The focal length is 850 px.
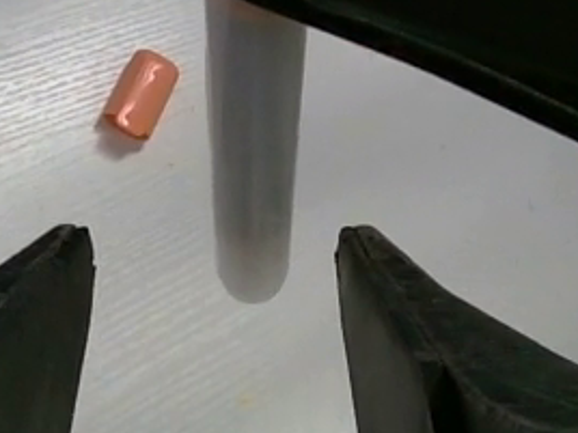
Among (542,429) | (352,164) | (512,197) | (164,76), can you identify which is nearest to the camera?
(542,429)

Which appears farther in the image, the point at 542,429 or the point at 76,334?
the point at 76,334

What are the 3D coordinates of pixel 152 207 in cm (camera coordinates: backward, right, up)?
(-37.1, -6.1, 0.4)

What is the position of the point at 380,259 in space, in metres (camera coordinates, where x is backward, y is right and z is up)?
(-0.122, 0.013, -0.006)

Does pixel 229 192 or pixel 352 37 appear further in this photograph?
pixel 229 192

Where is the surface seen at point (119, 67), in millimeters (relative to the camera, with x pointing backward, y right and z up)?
(-380, -78, 68)

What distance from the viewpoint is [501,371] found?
83mm

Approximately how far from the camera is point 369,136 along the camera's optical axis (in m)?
0.441

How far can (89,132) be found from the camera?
0.365m

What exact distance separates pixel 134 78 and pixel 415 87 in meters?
0.169

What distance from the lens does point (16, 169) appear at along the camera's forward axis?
34.5cm

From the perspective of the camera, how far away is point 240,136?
0.407 feet

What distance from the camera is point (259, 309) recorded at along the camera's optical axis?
1.263 feet

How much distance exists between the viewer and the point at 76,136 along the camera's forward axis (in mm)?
362

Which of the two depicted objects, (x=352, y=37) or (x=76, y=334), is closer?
(x=352, y=37)

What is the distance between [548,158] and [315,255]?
176 mm

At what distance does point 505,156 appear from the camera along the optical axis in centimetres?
48.5

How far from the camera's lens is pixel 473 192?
46.6 centimetres

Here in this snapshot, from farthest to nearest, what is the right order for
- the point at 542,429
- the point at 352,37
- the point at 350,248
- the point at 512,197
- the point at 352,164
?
the point at 512,197, the point at 352,164, the point at 350,248, the point at 352,37, the point at 542,429

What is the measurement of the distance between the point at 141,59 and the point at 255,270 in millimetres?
242

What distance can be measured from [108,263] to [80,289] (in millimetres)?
221

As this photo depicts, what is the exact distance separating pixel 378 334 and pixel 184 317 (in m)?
0.269
